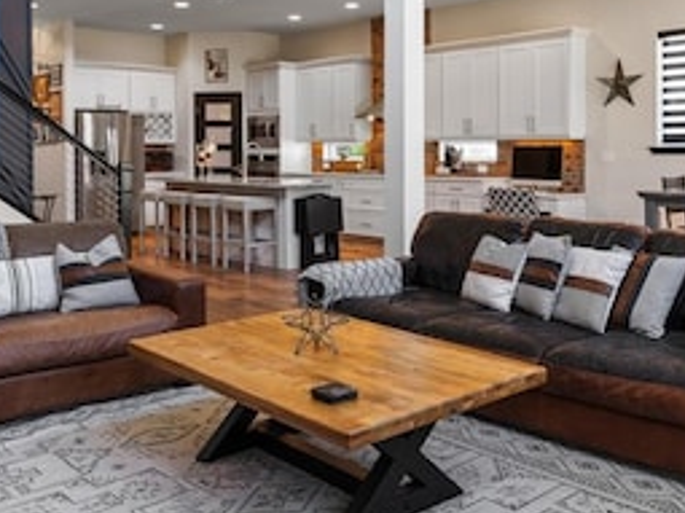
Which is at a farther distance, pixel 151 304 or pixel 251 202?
pixel 251 202

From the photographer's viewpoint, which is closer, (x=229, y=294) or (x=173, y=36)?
(x=229, y=294)

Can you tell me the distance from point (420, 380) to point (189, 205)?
6269 millimetres

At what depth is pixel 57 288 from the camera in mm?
4213

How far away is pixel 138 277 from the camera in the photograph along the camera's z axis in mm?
4431

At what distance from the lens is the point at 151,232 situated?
11.2m

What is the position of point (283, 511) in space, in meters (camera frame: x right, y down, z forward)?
(-0.21, 0.87, 2.89)

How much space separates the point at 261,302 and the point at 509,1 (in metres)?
5.03

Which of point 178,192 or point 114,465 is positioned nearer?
point 114,465

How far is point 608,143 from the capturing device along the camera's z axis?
27.4 feet

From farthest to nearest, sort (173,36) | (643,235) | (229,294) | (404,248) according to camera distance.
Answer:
(173,36) > (229,294) > (404,248) > (643,235)

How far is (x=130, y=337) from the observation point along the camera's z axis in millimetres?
4000

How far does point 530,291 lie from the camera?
12.9 feet

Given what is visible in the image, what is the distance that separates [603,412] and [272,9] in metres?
7.34

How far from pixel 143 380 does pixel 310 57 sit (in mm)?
8275

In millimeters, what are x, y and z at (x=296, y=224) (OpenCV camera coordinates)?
(-415, -324, 7194)

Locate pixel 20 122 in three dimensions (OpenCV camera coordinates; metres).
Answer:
(-2.64, -1.12, 6.36)

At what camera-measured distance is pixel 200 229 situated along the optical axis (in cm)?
891

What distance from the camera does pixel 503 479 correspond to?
3.15m

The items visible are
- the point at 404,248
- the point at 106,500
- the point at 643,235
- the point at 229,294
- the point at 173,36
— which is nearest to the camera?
the point at 106,500

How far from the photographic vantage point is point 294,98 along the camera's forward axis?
11154mm

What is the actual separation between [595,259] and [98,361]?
2450 millimetres

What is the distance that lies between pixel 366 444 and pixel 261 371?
26.6 inches
